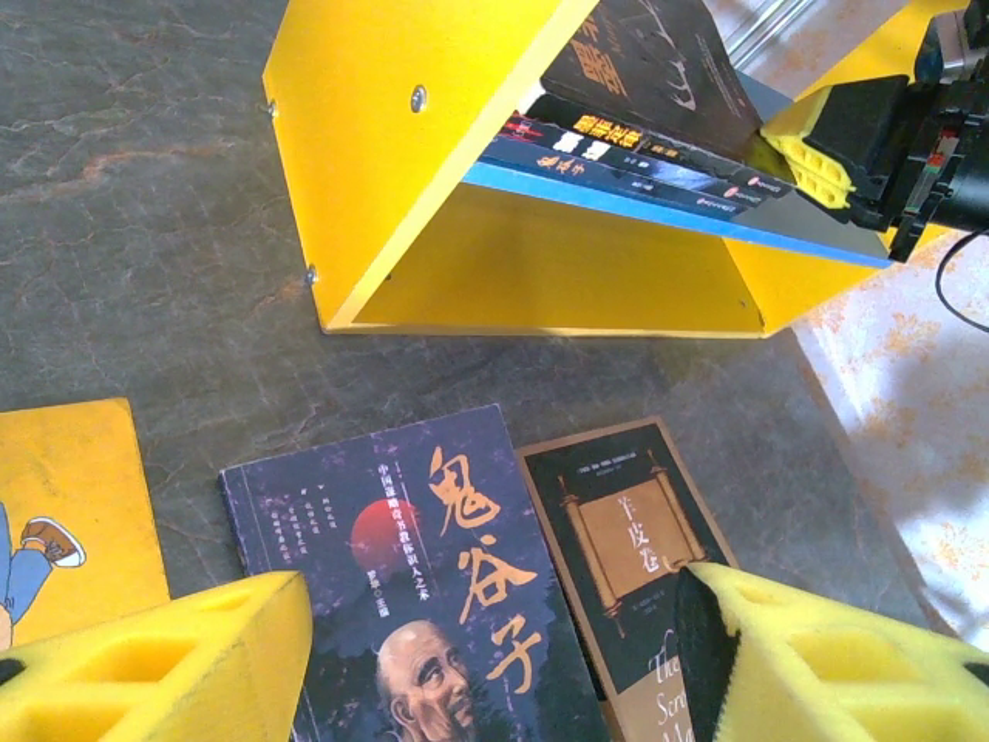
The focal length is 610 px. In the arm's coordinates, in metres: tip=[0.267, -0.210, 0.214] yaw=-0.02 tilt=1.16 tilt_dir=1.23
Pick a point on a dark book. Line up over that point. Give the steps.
Dark book: pixel (416, 603)
Going straight down, the gripper lands at: (195, 706)
Error right in the picture ~ 0.084 m
Error up in the picture ~ 0.047 m
Picture right, in the arm's axes = (cos(yaw), sin(yaw)) = (cos(-0.02), sin(-0.02)) = (1.000, -0.020)
Picture up, in the arm's axes = (-sin(yaw), cos(yaw)) = (0.020, 1.000)
Move = error right * picture right + error up * picture up = 0.084 * (1.000, -0.020) + 0.047 * (0.020, 1.000) = (0.085, 0.045) m
Goal = tip + move = (0.267, -0.210) + (0.085, 0.045) = (0.352, -0.165) m
Distance to move = sqrt(0.085**2 + 0.045**2) = 0.096 m
Lined up before the move (within 0.02 m)? 0.096 >= 0.02, so no
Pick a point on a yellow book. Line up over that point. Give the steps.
Yellow book: pixel (71, 493)
Going straight down, the gripper lands at: (195, 706)
Error right in the picture ~ -0.065 m
Error up in the picture ~ 0.066 m
Picture right, in the arm's axes = (cos(yaw), sin(yaw)) = (cos(-0.02), sin(-0.02)) = (1.000, -0.020)
Picture up, in the arm's axes = (-sin(yaw), cos(yaw)) = (0.020, 1.000)
Move = error right * picture right + error up * picture up = -0.065 * (1.000, -0.020) + 0.066 * (0.020, 1.000) = (-0.064, 0.067) m
Goal = tip + move = (0.267, -0.210) + (-0.064, 0.067) = (0.203, -0.143) m
Distance to move = sqrt((-0.064)**2 + 0.067**2) = 0.093 m
Lined up before the move (within 0.02 m)? 0.093 >= 0.02, so no
